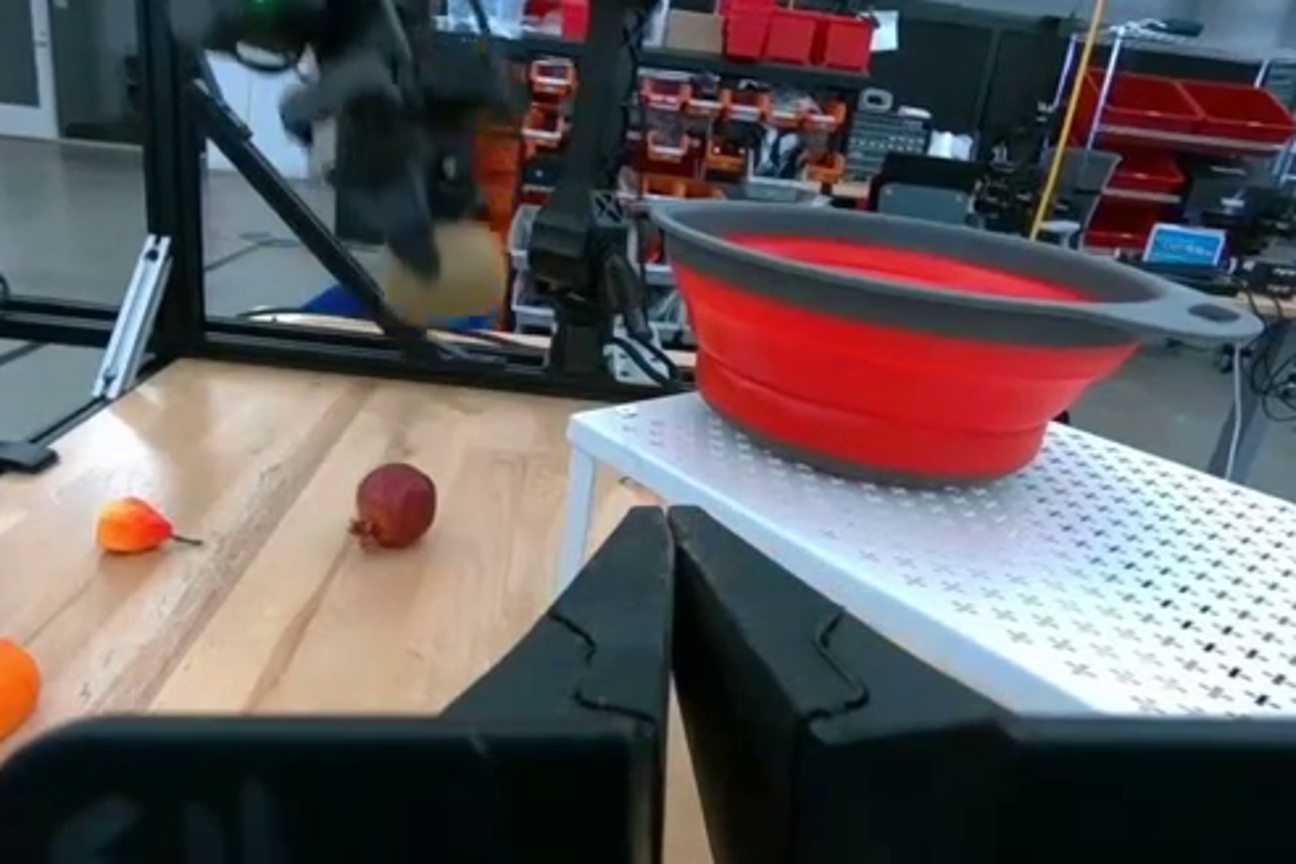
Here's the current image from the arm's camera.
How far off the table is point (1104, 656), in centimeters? about 14.1 centimetres
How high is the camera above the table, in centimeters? about 27.0 centimetres
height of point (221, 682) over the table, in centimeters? about 0.0 centimetres
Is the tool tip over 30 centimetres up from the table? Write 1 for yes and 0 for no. 0
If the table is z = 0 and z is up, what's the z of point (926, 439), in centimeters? about 16.6 centimetres
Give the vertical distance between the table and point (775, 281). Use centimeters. about 21.5 centimetres
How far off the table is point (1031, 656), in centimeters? about 14.1 centimetres
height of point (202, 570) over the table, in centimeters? about 0.0 centimetres
